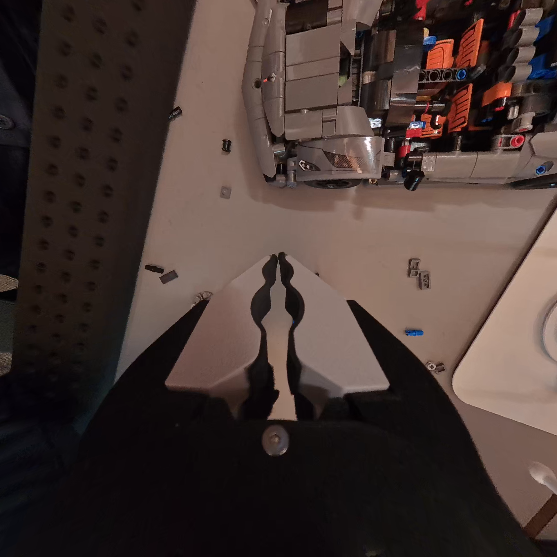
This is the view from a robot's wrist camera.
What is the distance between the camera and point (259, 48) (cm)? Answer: about 14.9cm
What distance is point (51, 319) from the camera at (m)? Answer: about 0.220m
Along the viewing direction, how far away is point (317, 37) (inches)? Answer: about 5.4in
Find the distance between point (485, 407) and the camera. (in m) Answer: about 0.235m
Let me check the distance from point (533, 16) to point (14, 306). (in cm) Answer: about 57.7cm
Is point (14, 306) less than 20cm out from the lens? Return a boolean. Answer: false
